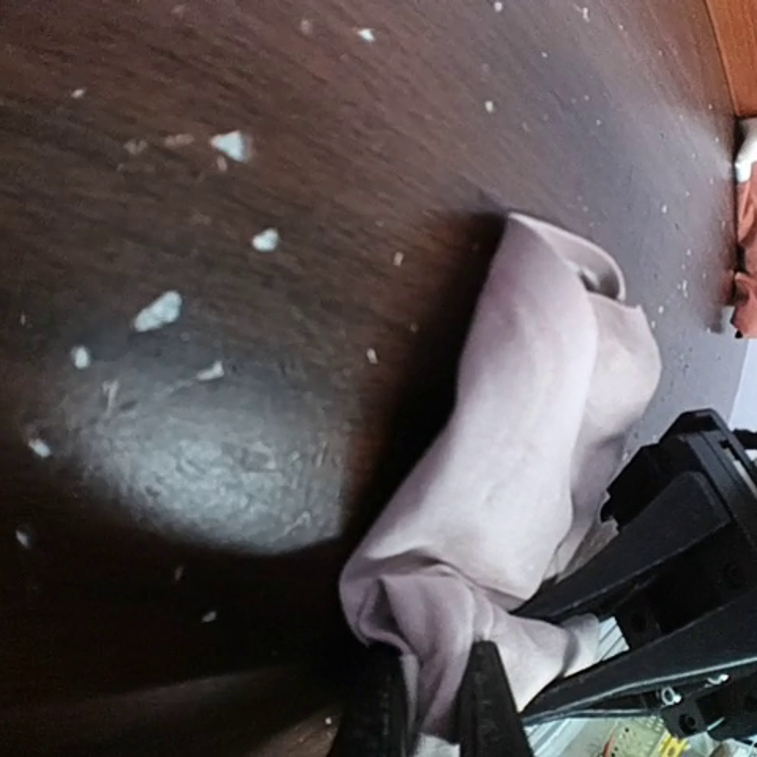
Operator: Work out how far the cloth at (495, 511) is from the camera's viewpoint. Reply in plain English.
Robot: 9.9cm from the camera.
Operator: Sideways distance, fingertips to the cloth at (495, 511)? Reply in plain English.
Robot: About 1.2cm to the right.
Operator: by how far is the cloth at (495, 511) above or below the gripper axis in the wrist cam image
Reply in plain English.
Robot: 2.5cm up in the wrist view.
